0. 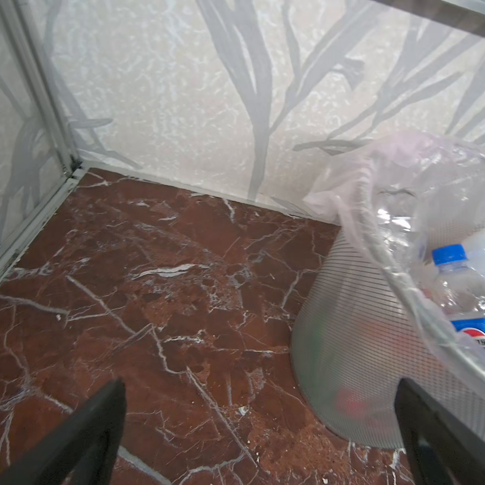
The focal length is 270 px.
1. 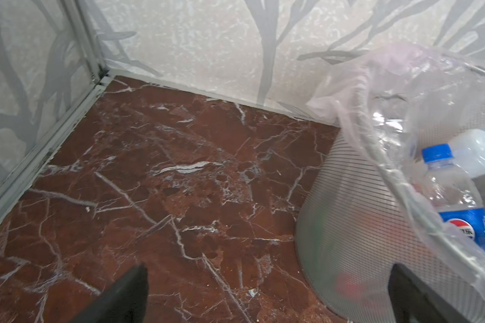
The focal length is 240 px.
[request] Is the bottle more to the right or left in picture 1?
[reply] Right.
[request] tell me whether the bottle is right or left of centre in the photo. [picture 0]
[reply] Right.
